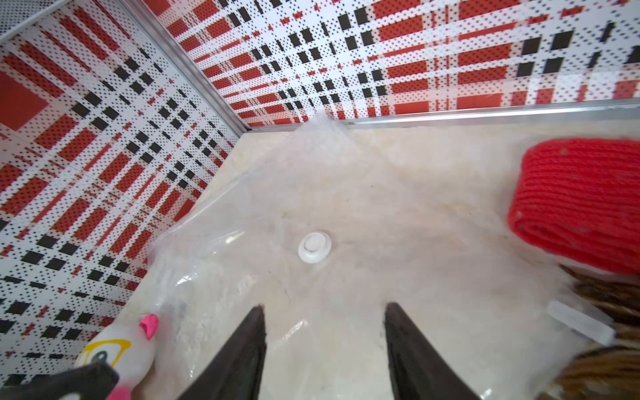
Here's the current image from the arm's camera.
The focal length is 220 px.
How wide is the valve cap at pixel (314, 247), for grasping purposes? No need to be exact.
6 cm

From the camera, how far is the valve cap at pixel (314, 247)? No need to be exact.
37 cm

